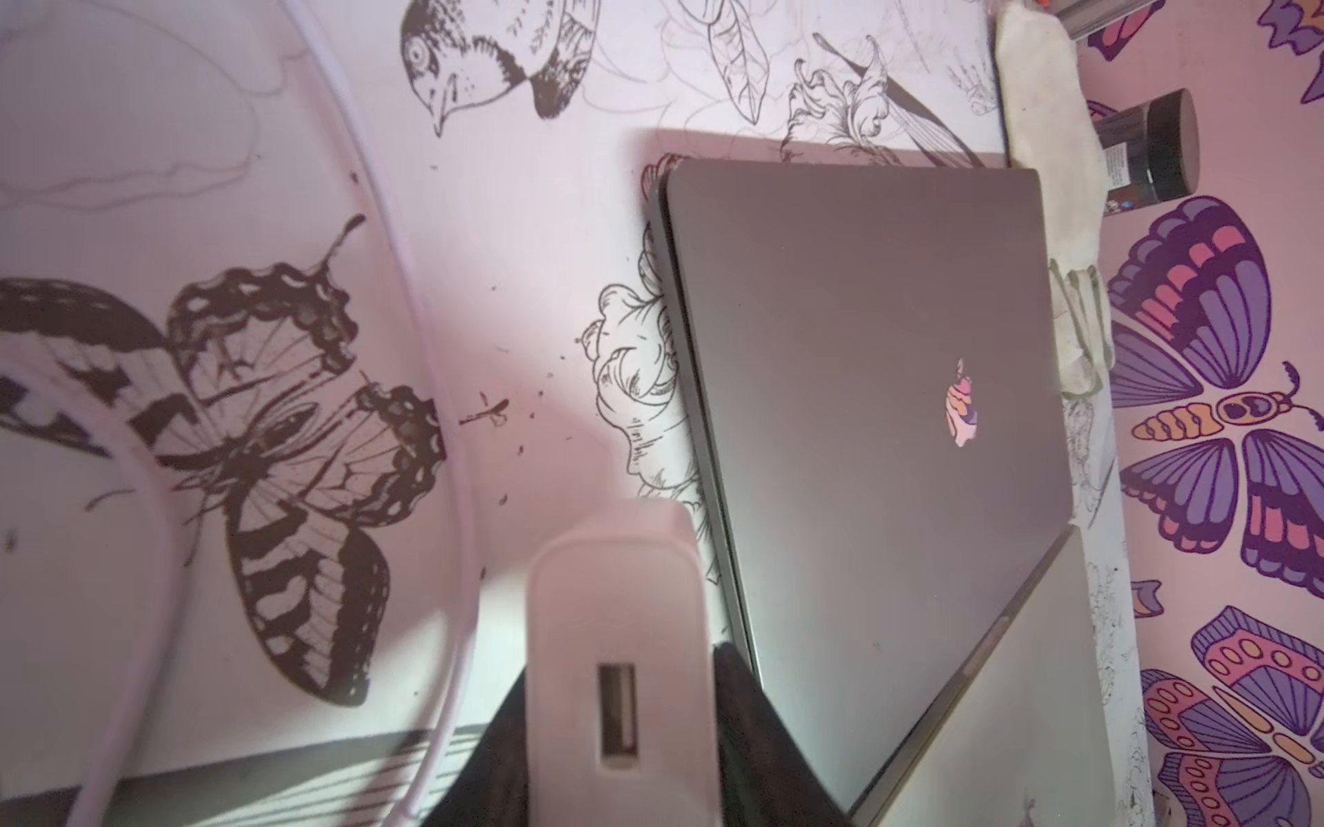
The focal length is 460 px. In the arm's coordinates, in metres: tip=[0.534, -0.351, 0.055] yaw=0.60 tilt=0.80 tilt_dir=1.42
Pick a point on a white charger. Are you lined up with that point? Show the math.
White charger: pixel (586, 725)
Going straight down, the gripper lands at: (570, 620)
Error right in the picture: about -0.024 m (as if seen from straight overhead; perspective puts the point's pixel right of the landing spot)
Error up in the picture: about 0.007 m (as if seen from straight overhead; perspective puts the point's pixel below the landing spot)
Picture right, in the arm's axes = (cos(yaw), sin(yaw)) = (cos(0.60), sin(0.60)) = (0.825, 0.565)
Picture up, in the arm's axes = (-sin(yaw), cos(yaw)) = (-0.565, 0.825)
Move = error right * picture right + error up * picture up = -0.024 * (0.825, 0.565) + 0.007 * (-0.565, 0.825) = (-0.024, -0.008) m
Goal = tip + move = (0.534, -0.351) + (-0.024, -0.008) = (0.510, -0.359) m
Length of the move = sqrt((-0.024)^2 + (-0.008)^2) = 0.025 m
Lined up (within 0.02 m)? 0.025 >= 0.02, so no
